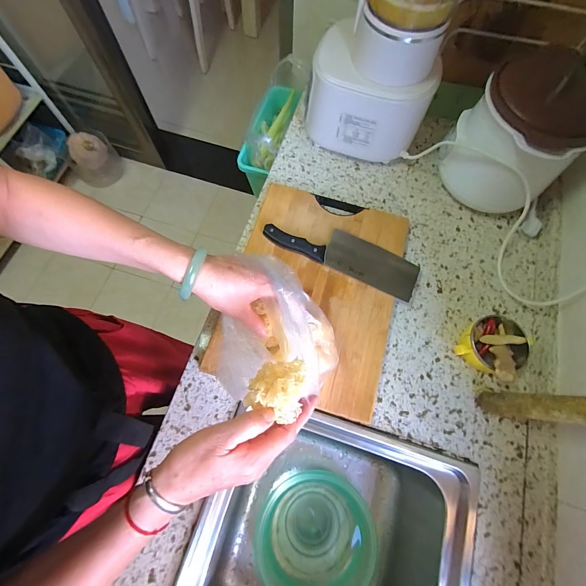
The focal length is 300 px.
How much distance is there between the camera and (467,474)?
18.45 inches

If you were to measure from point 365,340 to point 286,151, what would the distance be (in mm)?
454

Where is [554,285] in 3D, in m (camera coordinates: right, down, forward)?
(0.475, -0.014, 0.545)

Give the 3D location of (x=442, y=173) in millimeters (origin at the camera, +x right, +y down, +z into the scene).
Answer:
(314, -251, 630)

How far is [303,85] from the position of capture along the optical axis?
31.03 inches

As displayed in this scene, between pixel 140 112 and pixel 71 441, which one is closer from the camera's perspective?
pixel 71 441

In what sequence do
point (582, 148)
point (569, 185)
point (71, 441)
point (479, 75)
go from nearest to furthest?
1. point (71, 441)
2. point (582, 148)
3. point (569, 185)
4. point (479, 75)

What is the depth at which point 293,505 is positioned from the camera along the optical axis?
629 mm

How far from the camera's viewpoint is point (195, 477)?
0.826ft

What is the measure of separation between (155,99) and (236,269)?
1.98 m

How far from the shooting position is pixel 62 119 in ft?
4.62

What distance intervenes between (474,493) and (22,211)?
691mm

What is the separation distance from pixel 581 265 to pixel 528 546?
0.45 metres

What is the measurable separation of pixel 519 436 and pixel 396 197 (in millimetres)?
492

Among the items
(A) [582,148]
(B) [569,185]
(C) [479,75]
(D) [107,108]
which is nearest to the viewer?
(A) [582,148]

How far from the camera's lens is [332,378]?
495 mm

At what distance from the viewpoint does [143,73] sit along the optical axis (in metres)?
1.77

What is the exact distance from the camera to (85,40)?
3.557 feet

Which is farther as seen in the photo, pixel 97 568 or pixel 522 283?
pixel 522 283

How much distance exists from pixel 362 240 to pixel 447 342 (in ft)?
0.80

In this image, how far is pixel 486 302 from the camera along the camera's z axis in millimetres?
577

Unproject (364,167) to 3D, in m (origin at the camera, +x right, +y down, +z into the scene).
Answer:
(0.161, -0.282, 0.673)

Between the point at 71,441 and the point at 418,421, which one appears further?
the point at 418,421
